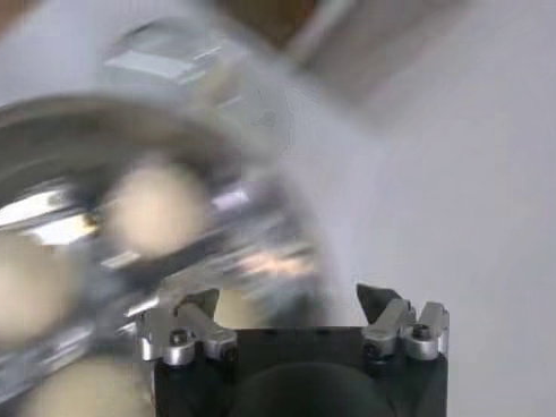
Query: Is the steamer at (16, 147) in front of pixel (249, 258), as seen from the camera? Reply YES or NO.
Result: YES
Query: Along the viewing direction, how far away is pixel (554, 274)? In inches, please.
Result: 18.7in
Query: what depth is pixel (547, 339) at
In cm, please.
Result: 45.2cm
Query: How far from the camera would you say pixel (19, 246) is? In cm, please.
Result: 24.5cm
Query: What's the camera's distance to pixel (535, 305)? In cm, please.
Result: 47.1cm
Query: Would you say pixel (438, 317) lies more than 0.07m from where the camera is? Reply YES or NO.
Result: YES
